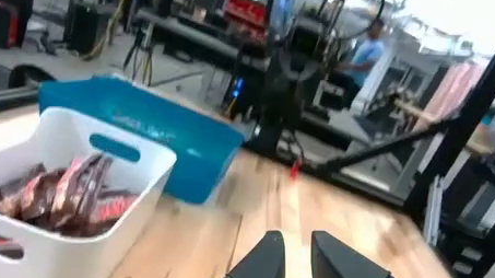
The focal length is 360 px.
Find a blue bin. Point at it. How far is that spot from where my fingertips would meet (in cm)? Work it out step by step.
Where the fingertips would meet: at (299, 245), depth ≈ 11.0 cm
Blue bin: at (203, 140), depth ≈ 61.2 cm
Ahead = object depth - fingertip depth = 61.2 - 11.0 = 50.2 cm
Right of the fingertips ≈ -11.8 cm
Down from the fingertips ≈ -9.3 cm
Straight-line distance = sqrt(ahead^2 + right^2 + down^2) = sqrt(50.2^2 + (-11.8)^2 + (-9.3)^2) = 52.4 cm
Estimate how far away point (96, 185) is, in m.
0.31
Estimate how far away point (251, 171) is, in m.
0.65
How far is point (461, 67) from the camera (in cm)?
335.8
